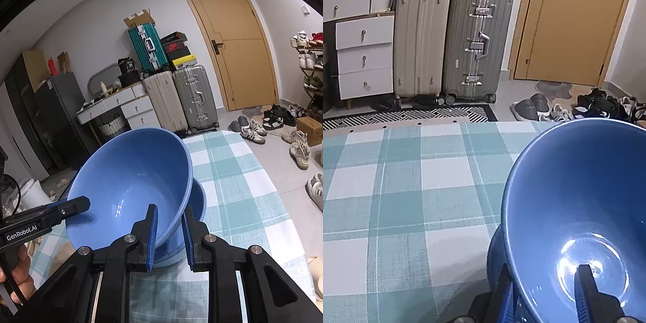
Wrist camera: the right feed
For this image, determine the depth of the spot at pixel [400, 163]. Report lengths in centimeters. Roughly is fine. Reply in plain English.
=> 52 cm from the camera.
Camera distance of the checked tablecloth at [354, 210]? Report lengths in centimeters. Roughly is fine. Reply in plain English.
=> I'd estimate 41 cm.
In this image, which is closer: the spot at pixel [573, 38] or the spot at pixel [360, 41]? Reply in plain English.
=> Pretty sure it's the spot at pixel [360, 41].
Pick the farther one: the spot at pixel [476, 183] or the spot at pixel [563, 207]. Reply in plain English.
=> The spot at pixel [476, 183] is deeper.
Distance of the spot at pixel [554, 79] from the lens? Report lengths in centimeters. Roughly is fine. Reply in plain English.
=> Roughly 283 cm from the viewpoint.
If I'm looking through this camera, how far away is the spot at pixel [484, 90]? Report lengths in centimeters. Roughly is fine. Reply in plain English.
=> 203 cm from the camera.
